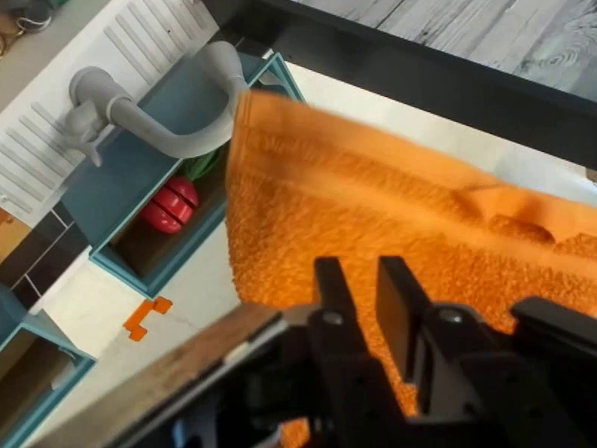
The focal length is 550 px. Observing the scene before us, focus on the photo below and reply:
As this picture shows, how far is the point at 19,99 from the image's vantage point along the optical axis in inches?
21.97

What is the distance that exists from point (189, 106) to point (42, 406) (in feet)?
1.128

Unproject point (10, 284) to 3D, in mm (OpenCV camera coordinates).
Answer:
(-308, 65, 579)

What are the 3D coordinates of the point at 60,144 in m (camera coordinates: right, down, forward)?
(-0.260, -0.086, 0.599)

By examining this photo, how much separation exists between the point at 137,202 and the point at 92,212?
2.31 inches

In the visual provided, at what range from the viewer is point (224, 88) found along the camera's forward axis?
1.744 ft

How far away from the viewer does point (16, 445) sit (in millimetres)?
549

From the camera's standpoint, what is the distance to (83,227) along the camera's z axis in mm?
541

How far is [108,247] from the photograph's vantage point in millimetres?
587

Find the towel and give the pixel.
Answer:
(399, 200)

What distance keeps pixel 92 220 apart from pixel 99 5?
8.80 inches

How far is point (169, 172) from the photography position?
0.519 metres

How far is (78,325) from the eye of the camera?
0.595 metres

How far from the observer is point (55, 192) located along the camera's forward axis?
2.015 feet

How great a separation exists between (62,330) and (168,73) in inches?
12.21
